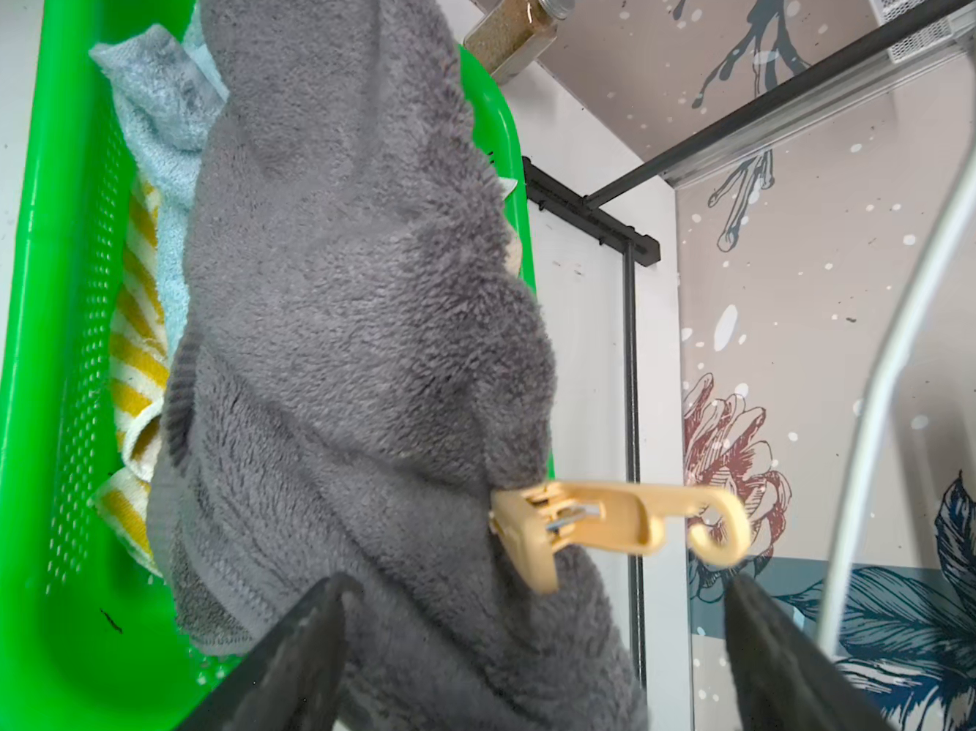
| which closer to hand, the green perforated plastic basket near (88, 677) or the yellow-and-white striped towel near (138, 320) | The green perforated plastic basket. |
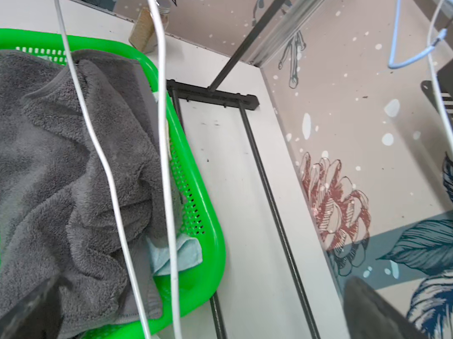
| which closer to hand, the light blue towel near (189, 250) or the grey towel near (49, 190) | The grey towel. |
